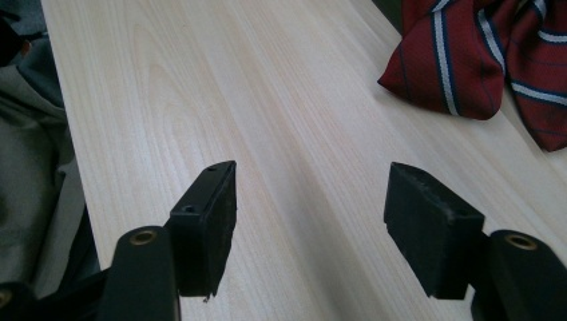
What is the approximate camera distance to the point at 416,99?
17.0cm

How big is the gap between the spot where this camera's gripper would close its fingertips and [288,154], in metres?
0.066

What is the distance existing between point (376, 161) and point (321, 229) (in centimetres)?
5.1

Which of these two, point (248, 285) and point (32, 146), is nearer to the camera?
point (248, 285)

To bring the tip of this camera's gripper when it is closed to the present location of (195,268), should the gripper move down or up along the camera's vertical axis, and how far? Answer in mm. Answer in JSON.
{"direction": "down", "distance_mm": 20}

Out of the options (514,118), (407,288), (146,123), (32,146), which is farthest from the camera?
(32,146)

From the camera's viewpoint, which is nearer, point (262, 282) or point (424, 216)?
point (424, 216)

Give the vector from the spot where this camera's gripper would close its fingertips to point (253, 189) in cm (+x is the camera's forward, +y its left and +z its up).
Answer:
(6.1, 2.6, -1.1)

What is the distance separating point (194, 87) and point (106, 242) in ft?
0.368

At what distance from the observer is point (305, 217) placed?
0.539 ft

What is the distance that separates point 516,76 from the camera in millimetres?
161

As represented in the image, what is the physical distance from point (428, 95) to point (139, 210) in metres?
0.184

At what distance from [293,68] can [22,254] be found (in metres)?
0.245

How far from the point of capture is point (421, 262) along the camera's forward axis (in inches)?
3.12

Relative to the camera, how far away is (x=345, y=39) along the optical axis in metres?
0.197

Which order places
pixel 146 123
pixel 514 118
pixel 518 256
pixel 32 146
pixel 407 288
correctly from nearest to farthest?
1. pixel 518 256
2. pixel 407 288
3. pixel 514 118
4. pixel 146 123
5. pixel 32 146

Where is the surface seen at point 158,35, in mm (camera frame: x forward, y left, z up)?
(218, 94, 94)

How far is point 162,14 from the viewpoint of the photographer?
22.4 cm

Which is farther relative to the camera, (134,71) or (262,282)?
(134,71)

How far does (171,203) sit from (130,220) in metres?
0.027

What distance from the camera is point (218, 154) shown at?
0.182 m

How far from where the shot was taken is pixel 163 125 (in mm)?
193

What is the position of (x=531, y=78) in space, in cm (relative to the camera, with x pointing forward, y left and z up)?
(16.0, -13.8, 4.6)

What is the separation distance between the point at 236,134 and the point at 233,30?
0.083 meters

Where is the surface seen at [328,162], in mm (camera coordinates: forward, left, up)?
(172, -27, -1)

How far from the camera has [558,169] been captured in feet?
0.514

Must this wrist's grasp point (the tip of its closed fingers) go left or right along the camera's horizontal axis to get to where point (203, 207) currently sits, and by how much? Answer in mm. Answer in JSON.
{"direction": "left", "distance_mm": 28}
